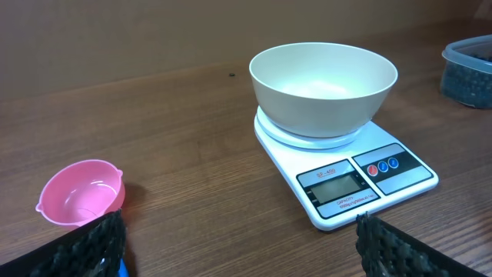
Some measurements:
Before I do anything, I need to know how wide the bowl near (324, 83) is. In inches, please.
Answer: 5.4
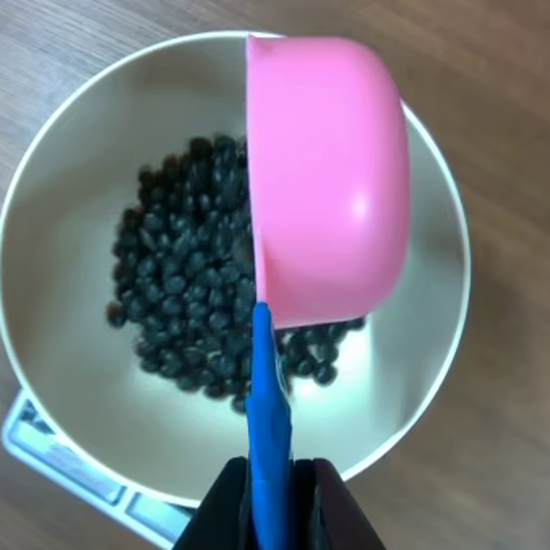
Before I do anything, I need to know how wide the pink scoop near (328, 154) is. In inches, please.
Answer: 1.5
